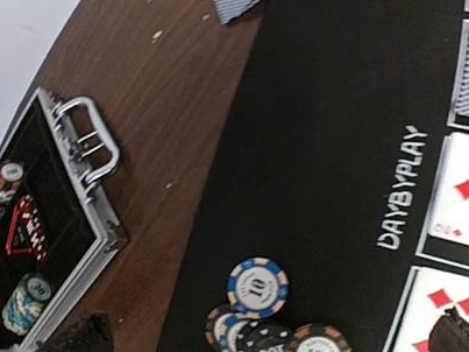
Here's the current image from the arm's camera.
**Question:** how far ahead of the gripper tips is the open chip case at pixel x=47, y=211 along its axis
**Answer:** 23.2cm

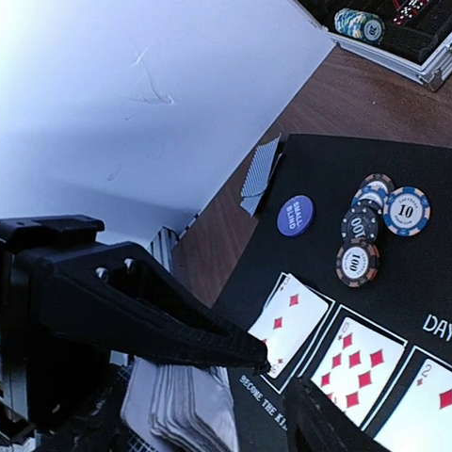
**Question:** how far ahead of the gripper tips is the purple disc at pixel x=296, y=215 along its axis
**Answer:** 23.8cm

